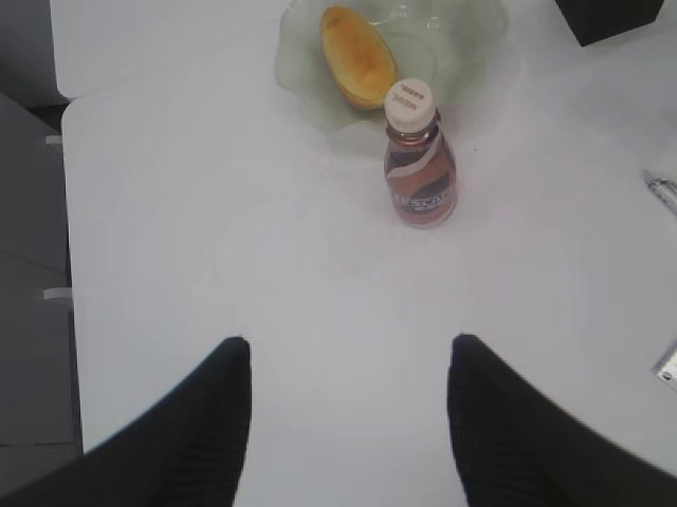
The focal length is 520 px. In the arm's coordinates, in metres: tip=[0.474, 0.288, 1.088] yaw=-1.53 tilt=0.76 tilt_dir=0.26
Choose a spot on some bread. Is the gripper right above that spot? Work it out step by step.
Bread: pixel (361, 60)
Going straight down, the gripper lands at: (428, 419)
Offset right in the image ~ -0.040 m
Offset up in the image ~ 0.307 m
Image right, in the arm's axes = (cos(yaw), sin(yaw)) = (cos(-1.53), sin(-1.53)) = (0.041, -0.999)
Image up, in the arm's axes = (-sin(yaw), cos(yaw)) = (0.999, 0.041)
Move = offset right * image right + offset up * image up = -0.040 * (0.041, -0.999) + 0.307 * (0.999, 0.041) = (0.305, 0.053) m
New position = tip + move = (0.474, 0.288) + (0.305, 0.053) = (0.779, 0.341) m
Length of the move = sqrt(0.305**2 + 0.053**2) = 0.310 m
Lined up (within 0.02 m)? 0.310 >= 0.02, so no
